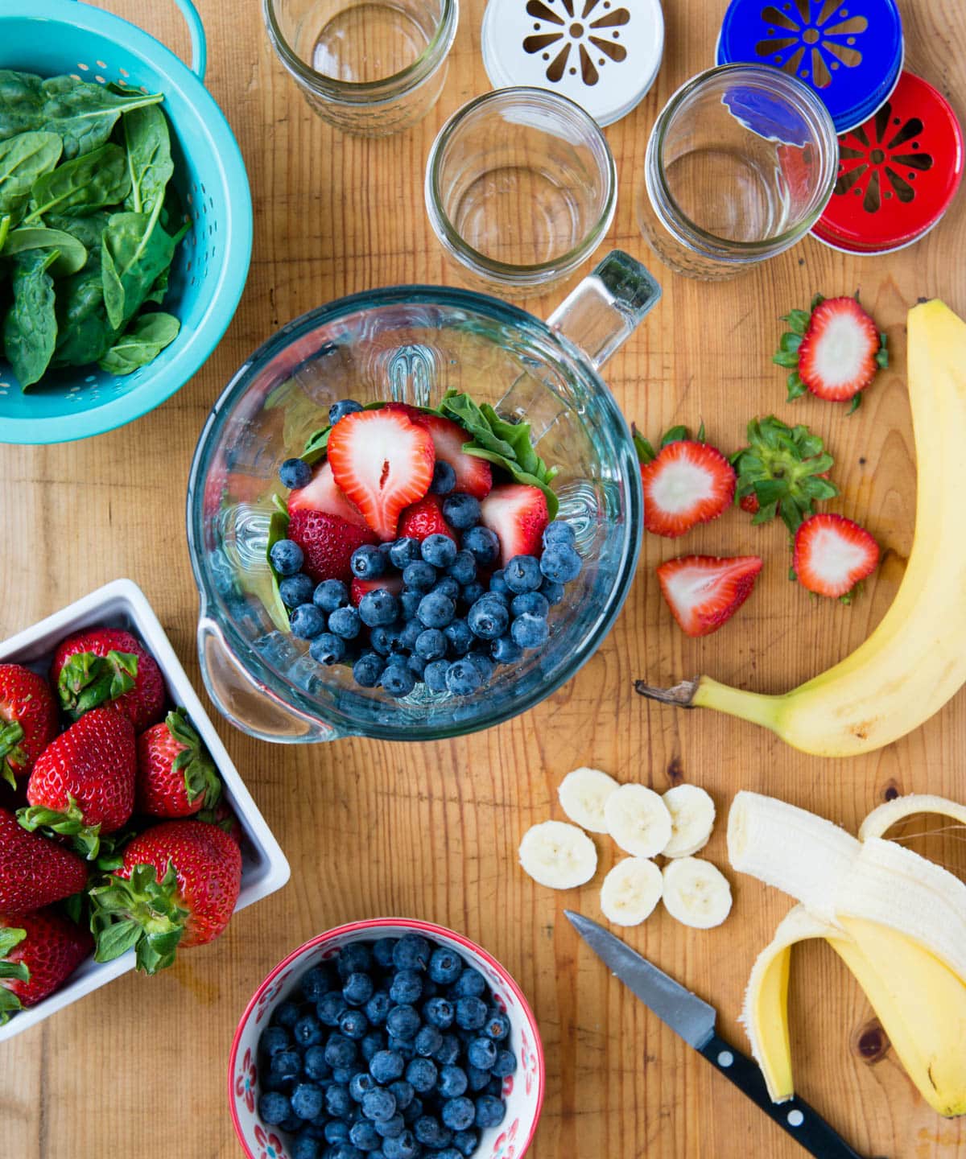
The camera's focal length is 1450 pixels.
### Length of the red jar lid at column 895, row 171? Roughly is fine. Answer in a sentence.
I'd put the red jar lid at column 895, row 171 at 7 centimetres.

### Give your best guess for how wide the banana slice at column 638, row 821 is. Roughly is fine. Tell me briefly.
Something like 3 centimetres.

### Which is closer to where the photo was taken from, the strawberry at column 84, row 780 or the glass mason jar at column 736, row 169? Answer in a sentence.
The strawberry is the nearer one.

